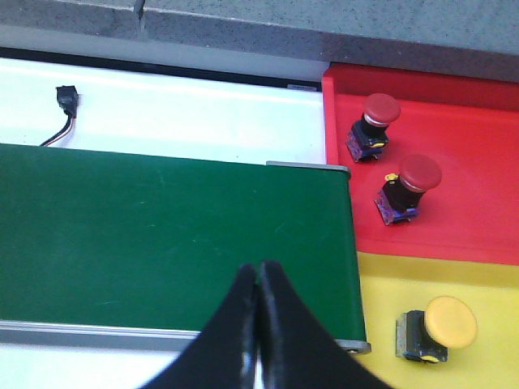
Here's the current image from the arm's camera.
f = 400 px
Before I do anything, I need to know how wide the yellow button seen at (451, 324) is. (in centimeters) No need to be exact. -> 4 cm
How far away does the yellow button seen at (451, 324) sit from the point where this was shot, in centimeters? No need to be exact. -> 29 cm
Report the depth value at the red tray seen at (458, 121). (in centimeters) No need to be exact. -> 50 cm
